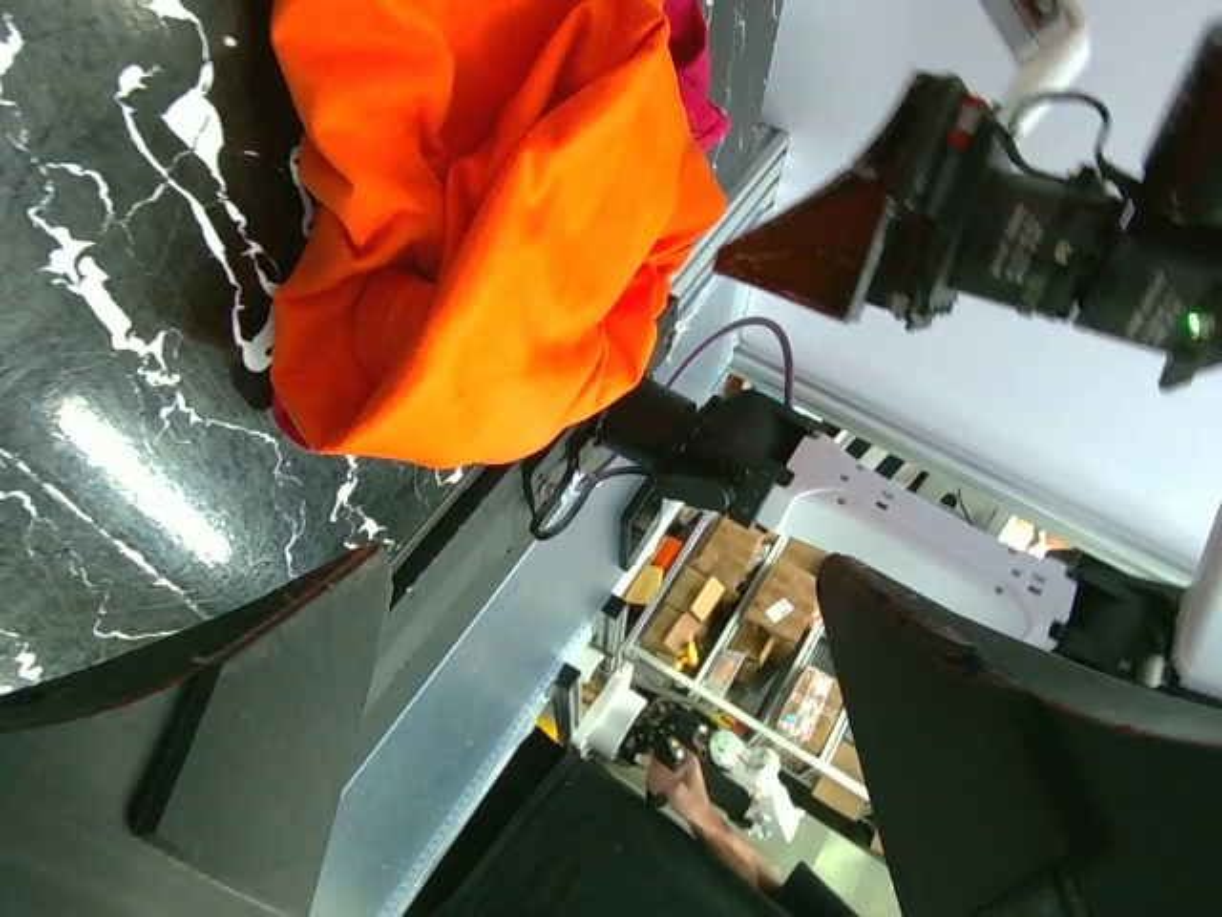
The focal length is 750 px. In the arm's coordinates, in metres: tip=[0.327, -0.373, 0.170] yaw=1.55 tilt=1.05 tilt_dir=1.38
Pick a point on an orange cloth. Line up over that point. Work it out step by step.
Orange cloth: at (506, 172)
Where the gripper would land: (93, 277)
Gap right in the image ~ 0.093 m
Gap up in the image ~ -0.003 m
Image right, in the arm's axes = (cos(yaw), sin(yaw)) = (cos(1.55), sin(1.55)) = (0.021, 1.000)
Image up, in the arm's axes = (-sin(yaw), cos(yaw)) = (-1.000, 0.021)
Move = gap right * image right + gap up * image up = 0.093 * (0.021, 1.000) + (-0.003) * (-1.000, 0.021) = (0.005, 0.093) m
Target = tip + move = (0.327, -0.373) + (0.005, 0.093) = (0.332, -0.280) m
Length of the move = sqrt(0.005**2 + 0.093**2) = 0.093 m
Lined up already (within 0.02 m)? 0.093 >= 0.02, so no
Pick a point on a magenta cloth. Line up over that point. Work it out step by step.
Magenta cloth: at (690, 29)
Where the gripper would land: (93, 277)
Gap right in the image ~ 0.305 m
Gap up in the image ~ -0.067 m, ignoring height (the point only appears above the landing spot because of the viewpoint)
Image right, in the arm's axes = (cos(yaw), sin(yaw)) = (cos(1.55), sin(1.55)) = (0.021, 1.000)
Image up, in the arm's axes = (-sin(yaw), cos(yaw)) = (-1.000, 0.021)
Move = gap right * image right + gap up * image up = 0.305 * (0.021, 1.000) + (-0.067) * (-1.000, 0.021) = (0.073, 0.304) m
Target = tip + move = (0.327, -0.373) + (0.073, 0.304) = (0.400, -0.069) m
Length of the move = sqrt(0.073**2 + 0.304**2) = 0.313 m
Lined up already (within 0.02 m)? 0.313 >= 0.02, so no
